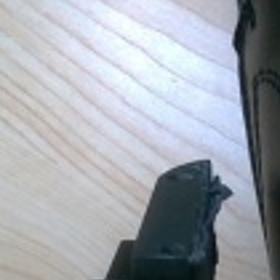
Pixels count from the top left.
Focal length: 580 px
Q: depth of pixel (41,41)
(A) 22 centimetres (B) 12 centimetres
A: (A) 22 centimetres
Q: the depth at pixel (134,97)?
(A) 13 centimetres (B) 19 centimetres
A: (B) 19 centimetres
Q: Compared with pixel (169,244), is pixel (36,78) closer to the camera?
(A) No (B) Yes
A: (A) No
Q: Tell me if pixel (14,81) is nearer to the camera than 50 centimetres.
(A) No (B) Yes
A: (B) Yes
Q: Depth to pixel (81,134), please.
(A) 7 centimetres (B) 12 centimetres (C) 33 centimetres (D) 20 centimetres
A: (D) 20 centimetres
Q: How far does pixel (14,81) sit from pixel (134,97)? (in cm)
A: 5 centimetres.
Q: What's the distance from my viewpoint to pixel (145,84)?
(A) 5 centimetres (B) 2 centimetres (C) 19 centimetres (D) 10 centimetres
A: (C) 19 centimetres
